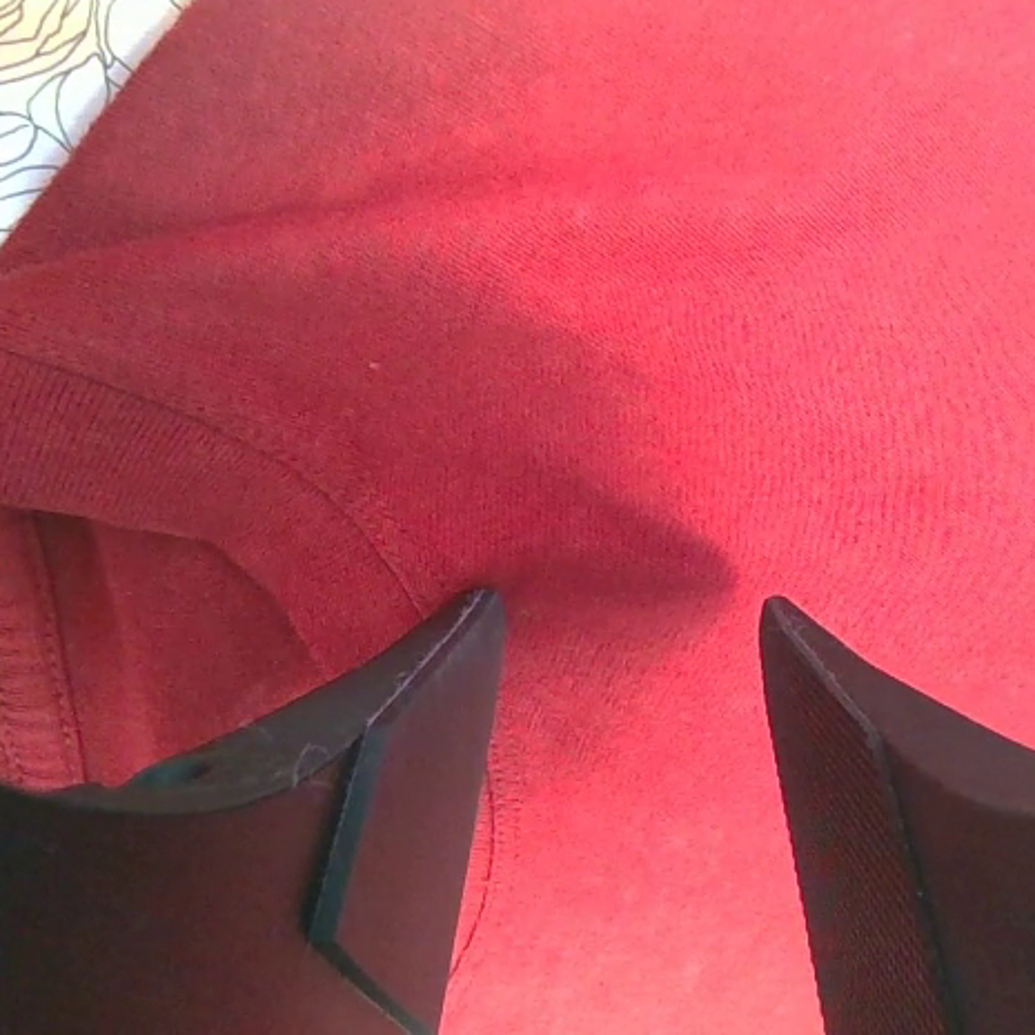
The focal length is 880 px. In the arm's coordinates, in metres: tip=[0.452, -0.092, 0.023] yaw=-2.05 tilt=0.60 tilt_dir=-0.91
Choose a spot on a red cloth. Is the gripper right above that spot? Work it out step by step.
Red cloth: pixel (907, 299)
Going straight down, the gripper lands at: (615, 603)
Gap right in the picture ≈ 0.051 m
Gap up in the picture ≈ 0.051 m
Picture right, in the arm's axes = (cos(yaw), sin(yaw)) = (cos(-2.05), sin(-2.05)) = (-0.461, -0.887)
Picture up, in the arm's axes = (-sin(yaw), cos(yaw)) = (0.887, -0.461)
Move = gap right × picture right + gap up × picture up = 0.051 × (-0.461, -0.887) + 0.051 × (0.887, -0.461) = (0.022, -0.069) m
New position = tip + move = (0.452, -0.092) + (0.022, -0.069) = (0.474, -0.161) m
Distance to move = √(0.022² + (-0.069)²) = 0.072 m
Lined up (within 0.02 m)? 0.072 ≥ 0.02, so no
